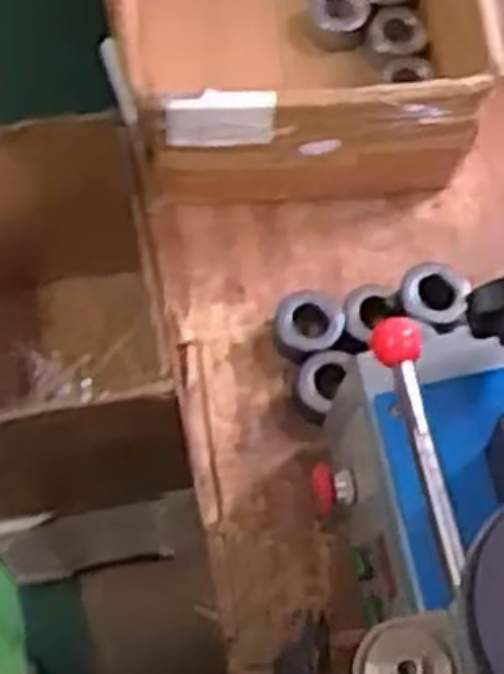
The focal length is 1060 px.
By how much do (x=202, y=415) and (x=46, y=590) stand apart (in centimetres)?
64.8

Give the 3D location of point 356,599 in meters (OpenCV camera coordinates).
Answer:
(0.087, 0.218, 0.876)

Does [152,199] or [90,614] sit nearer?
[152,199]

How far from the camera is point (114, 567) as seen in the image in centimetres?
149.0

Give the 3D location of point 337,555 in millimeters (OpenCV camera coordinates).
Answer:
(72, 185, 894)

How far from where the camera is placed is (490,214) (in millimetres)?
1065

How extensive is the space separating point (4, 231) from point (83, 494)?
0.320 metres

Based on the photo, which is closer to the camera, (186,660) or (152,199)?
(152,199)

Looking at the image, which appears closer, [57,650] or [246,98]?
[246,98]

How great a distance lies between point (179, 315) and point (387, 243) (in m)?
0.217

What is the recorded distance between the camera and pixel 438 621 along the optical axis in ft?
1.942

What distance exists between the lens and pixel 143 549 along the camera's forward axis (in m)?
1.489

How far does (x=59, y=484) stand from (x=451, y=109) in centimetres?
60.2

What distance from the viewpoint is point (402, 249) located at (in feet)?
3.405

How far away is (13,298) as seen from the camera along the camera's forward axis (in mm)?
1311

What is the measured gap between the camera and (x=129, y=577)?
1483 mm

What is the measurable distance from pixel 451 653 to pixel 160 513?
3.181 feet

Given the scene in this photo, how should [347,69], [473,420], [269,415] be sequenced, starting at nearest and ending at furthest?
[473,420] → [269,415] → [347,69]

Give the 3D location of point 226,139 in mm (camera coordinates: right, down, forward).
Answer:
(-22, -173, 930)

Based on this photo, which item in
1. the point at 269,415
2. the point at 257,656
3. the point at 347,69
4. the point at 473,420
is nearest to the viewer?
the point at 473,420

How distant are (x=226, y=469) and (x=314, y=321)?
0.159 m

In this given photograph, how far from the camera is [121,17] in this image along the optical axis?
97.1 centimetres

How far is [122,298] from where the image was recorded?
1.315 meters
